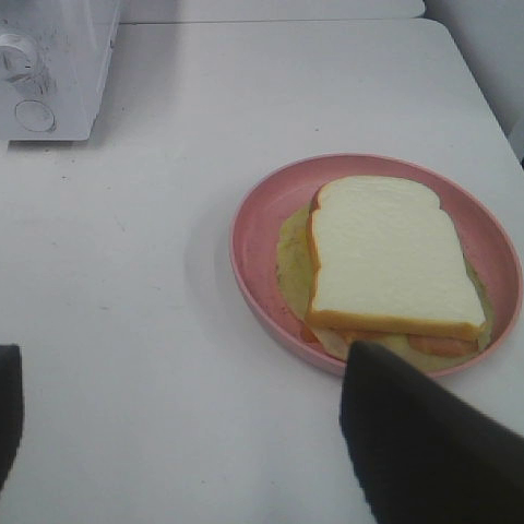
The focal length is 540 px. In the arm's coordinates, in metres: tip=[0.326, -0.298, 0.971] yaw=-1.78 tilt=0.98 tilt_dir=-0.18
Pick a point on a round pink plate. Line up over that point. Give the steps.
Round pink plate: pixel (254, 224)
Going straight down, the gripper lands: below the image
Gap right in the image ≈ 0.059 m
Gap up in the image ≈ 0.231 m
Image right, in the arm's axes = (cos(yaw), sin(yaw)) = (cos(-1.78), sin(-1.78)) = (-0.208, -0.978)
Image up, in the arm's axes = (-sin(yaw), cos(yaw)) = (0.978, -0.208)
Move = gap right × image right + gap up × image up = 0.059 × (-0.208, -0.978) + 0.231 × (0.978, -0.208) = (0.214, -0.106) m
Goal = tip + move = (0.326, -0.298) + (0.214, -0.106) = (0.540, -0.404) m
Distance to move = √(0.214² + (-0.106)²) = 0.239 m
Lined up before the move (within 0.02 m)? 0.239 ≥ 0.02, so no
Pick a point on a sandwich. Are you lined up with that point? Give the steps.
Sandwich: pixel (390, 257)
Going straight down, the gripper lands: below the image
Gap right in the image ≈ 0.143 m
Gap up in the image ≈ 0.165 m
Image right, in the arm's axes = (cos(yaw), sin(yaw)) = (cos(-1.78), sin(-1.78)) = (-0.208, -0.978)
Image up, in the arm's axes = (-sin(yaw), cos(yaw)) = (0.978, -0.208)
Move = gap right × image right + gap up × image up = 0.143 × (-0.208, -0.978) + 0.165 × (0.978, -0.208) = (0.132, -0.174) m
Goal = tip + move = (0.326, -0.298) + (0.132, -0.174) = (0.458, -0.472) m
Distance to move = √(0.132² + (-0.174)²) = 0.218 m
Lined up (within 0.02 m)? 0.218 ≥ 0.02, so no
